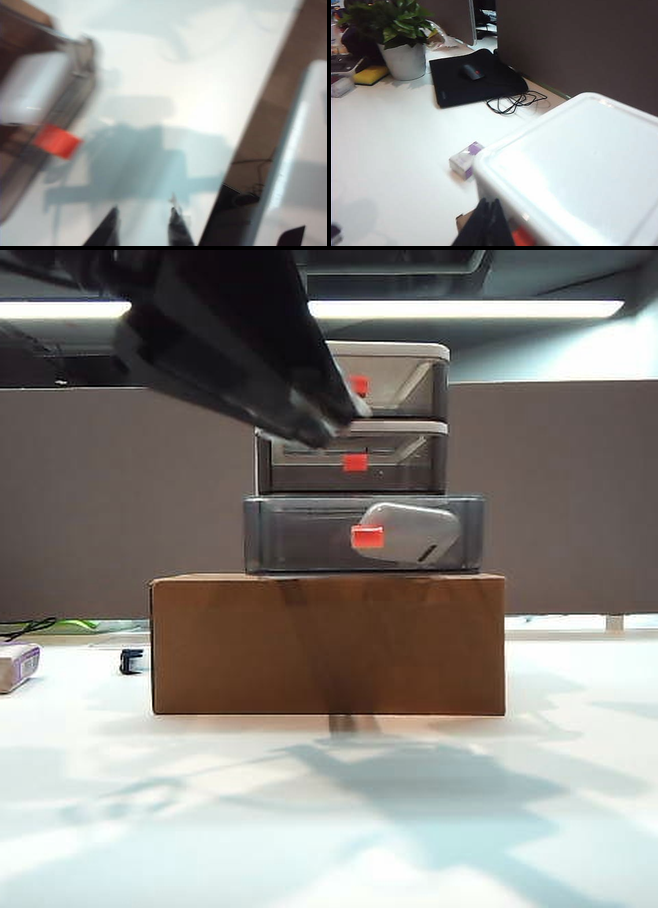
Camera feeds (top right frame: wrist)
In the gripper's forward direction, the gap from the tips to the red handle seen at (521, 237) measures 1.7 in.
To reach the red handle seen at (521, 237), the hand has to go right.
